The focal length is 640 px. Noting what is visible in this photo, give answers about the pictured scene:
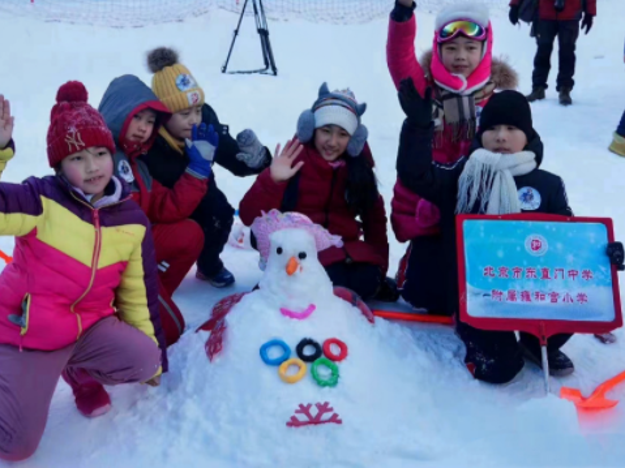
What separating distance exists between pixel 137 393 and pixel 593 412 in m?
1.61

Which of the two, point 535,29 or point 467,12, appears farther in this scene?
point 535,29

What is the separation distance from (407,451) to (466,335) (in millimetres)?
674

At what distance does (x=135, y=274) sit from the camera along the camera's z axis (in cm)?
224

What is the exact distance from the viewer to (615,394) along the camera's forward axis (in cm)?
234

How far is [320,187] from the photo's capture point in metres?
2.98

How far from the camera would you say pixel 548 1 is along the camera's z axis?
6.65 metres

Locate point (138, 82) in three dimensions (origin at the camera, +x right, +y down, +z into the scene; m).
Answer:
(-0.77, -0.67, 2.84)

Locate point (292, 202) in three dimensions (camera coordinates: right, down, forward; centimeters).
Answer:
(-9, -15, 300)

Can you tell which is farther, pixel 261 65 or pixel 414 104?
pixel 261 65

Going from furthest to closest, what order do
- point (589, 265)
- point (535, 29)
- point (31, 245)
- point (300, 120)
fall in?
point (535, 29) > point (300, 120) > point (589, 265) > point (31, 245)

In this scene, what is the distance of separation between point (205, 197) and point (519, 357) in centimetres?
173

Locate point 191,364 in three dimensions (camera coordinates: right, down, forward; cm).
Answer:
(-45, 48, 237)

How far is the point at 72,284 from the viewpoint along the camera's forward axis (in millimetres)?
2044

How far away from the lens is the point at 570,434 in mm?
2092

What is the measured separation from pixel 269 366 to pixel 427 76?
5.64 feet

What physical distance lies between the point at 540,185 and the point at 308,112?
3.50 ft

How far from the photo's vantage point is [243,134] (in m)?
3.14

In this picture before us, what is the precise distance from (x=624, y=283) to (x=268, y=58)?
5350 mm

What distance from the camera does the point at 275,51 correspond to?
8.29 metres

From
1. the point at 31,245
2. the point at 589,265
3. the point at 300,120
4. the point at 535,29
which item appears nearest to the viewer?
the point at 31,245

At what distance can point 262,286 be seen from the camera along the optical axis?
2.46 metres
